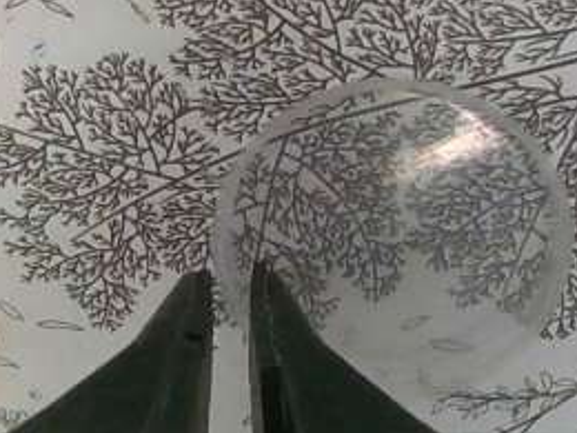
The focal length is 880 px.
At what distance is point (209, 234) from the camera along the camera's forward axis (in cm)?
17.4

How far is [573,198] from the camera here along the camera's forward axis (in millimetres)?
167

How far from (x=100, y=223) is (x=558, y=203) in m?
0.089

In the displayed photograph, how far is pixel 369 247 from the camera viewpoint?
0.570ft

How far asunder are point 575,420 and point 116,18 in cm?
12.6

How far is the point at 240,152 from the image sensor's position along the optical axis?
166 mm

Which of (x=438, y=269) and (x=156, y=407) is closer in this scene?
(x=156, y=407)

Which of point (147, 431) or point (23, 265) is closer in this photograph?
point (147, 431)

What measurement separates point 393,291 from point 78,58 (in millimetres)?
77

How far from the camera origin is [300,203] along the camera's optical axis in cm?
17.0

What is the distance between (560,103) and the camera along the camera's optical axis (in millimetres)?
159

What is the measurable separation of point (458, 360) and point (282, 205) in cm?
5.0

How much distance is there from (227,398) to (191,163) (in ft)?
0.182

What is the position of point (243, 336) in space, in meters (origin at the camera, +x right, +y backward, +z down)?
(-0.010, -0.185, 0.025)

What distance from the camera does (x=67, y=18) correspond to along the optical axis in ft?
0.512

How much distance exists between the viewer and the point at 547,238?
17.1cm

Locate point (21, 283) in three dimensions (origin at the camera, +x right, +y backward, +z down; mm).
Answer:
(-56, -182, 14)

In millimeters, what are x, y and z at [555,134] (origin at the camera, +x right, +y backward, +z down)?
(49, -162, -15)

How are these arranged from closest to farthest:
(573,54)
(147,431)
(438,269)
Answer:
(147,431) < (573,54) < (438,269)

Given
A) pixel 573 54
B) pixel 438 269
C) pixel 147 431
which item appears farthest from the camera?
pixel 438 269

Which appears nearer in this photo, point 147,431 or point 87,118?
point 147,431

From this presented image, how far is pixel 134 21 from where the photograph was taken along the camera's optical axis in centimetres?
15.6

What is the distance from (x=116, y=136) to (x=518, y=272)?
3.26 inches
